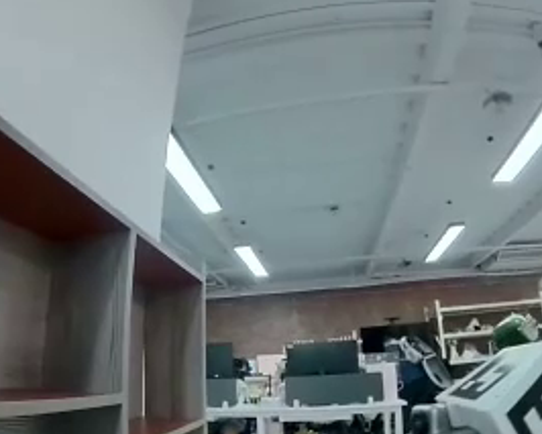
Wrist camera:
nearer the camera, the point at x=318, y=86 or the point at x=388, y=164:
the point at x=318, y=86
depth separation the point at x=60, y=398 to the point at x=274, y=27:
5.2 feet
the point at x=267, y=292 depth (from camera):
15.8 feet
